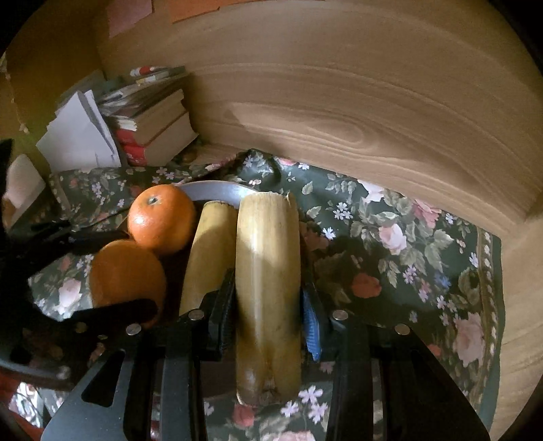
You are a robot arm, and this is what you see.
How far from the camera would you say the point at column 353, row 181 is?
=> 21.4 cm
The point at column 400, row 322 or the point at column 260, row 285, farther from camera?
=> the point at column 400, row 322
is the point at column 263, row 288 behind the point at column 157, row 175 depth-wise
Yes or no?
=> no
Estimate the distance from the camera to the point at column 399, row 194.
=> 20.1 cm
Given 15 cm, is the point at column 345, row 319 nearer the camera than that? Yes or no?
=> yes
